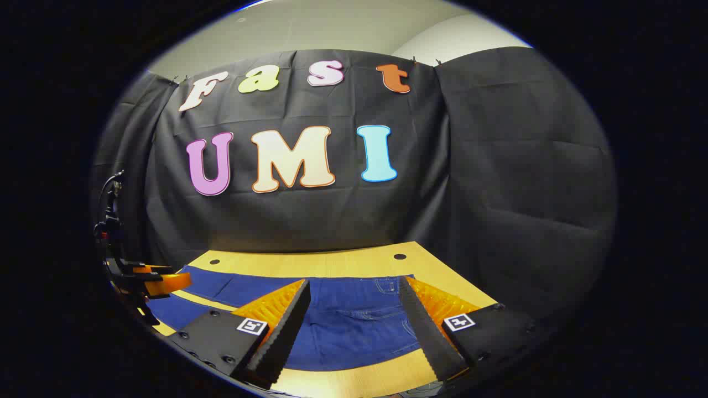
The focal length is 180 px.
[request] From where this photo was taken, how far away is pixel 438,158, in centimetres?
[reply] 86.0 cm
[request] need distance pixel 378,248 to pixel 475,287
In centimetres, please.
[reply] 47.4 cm
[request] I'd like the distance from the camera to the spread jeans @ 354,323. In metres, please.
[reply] 0.327 m
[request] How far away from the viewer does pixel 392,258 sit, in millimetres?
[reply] 669 mm
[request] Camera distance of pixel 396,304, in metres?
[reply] 0.383 m
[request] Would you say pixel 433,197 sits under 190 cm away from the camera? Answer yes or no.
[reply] Yes
